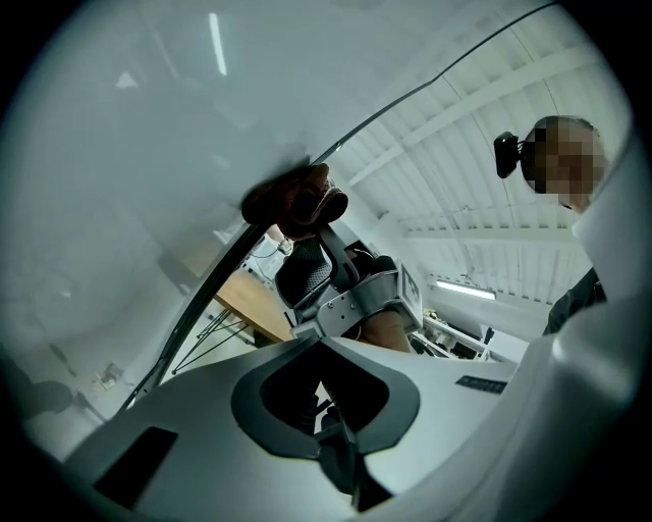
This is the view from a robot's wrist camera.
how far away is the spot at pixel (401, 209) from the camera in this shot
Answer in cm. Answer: 247 centimeters
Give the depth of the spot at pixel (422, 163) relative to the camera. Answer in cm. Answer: 150 centimeters
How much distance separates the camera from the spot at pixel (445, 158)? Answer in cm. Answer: 122 centimeters
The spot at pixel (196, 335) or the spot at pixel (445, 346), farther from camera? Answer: the spot at pixel (445, 346)
